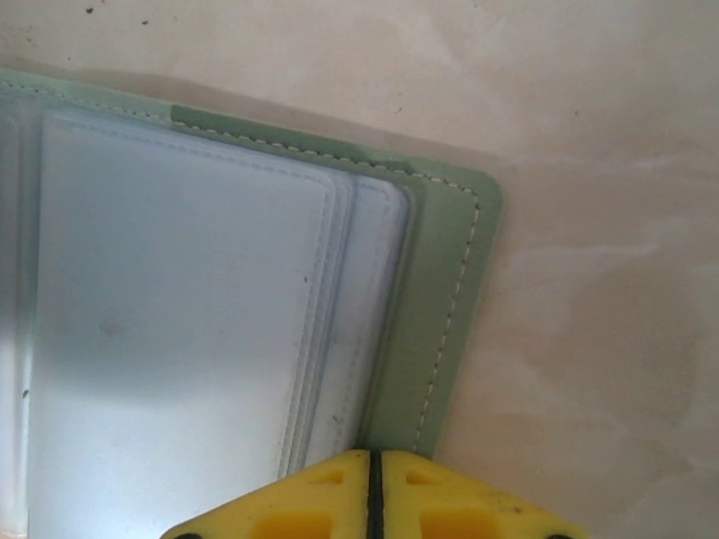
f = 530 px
Query: Estimate the distance from the camera to the surface at (236, 333). Use mm. Digits only.
Result: 89
Query: How far is the surface at (314, 344) from me, looking through this camera in mm? Digits only.
Result: 86
Query: How much distance separates the camera from the surface at (574, 449) in mm? Digits only.
Result: 84
Query: Could you estimate how far the surface at (65, 236) is from the camera in mm? Digits only.
Result: 97
Query: The surface at (136, 276) is how far from the camera in mm? Digits only.
Result: 93
Query: I want to know how far the surface at (229, 96) is from the camera. Use mm. Digits only.
Result: 93
Query: How far is the surface at (88, 168) from me, looking through this camera in mm? Digits only.
Result: 93
